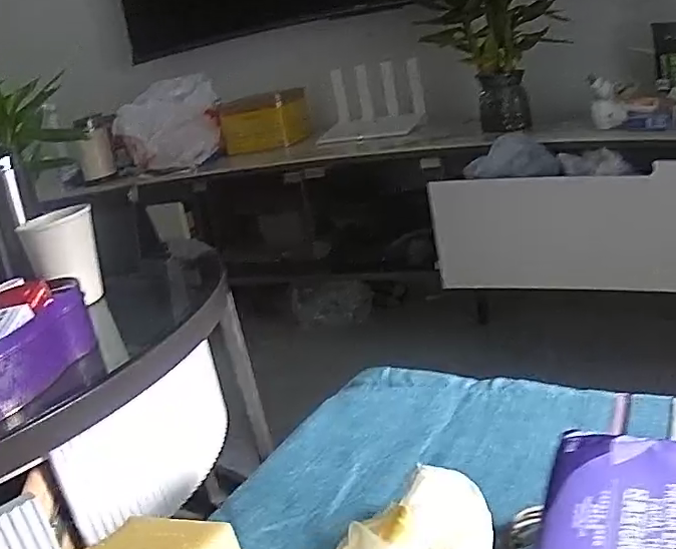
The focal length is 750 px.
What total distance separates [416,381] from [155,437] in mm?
304

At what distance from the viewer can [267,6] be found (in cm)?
176.7

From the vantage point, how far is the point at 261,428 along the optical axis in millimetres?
951

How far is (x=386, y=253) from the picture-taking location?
161.7 cm

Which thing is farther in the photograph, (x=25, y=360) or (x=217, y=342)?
(x=217, y=342)

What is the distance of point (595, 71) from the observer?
1533 millimetres

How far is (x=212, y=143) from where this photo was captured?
1748 millimetres

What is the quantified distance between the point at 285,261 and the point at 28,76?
122.4 cm

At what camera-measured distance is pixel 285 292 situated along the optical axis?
6.082 feet

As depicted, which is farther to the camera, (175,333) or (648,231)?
(648,231)

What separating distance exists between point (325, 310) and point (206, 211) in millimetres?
368

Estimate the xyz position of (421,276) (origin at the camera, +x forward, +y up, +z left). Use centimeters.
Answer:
(150.9, -0.2, -16.8)

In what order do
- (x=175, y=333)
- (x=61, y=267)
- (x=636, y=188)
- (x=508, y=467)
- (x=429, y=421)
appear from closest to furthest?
(x=508, y=467) < (x=429, y=421) < (x=175, y=333) < (x=61, y=267) < (x=636, y=188)

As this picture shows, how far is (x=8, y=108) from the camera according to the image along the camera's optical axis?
36.87 inches

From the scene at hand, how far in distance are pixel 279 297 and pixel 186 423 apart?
1.084 meters

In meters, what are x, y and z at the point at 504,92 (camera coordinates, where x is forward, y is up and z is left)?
(1.446, 0.373, -0.325)

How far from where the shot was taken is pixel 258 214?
173.4cm
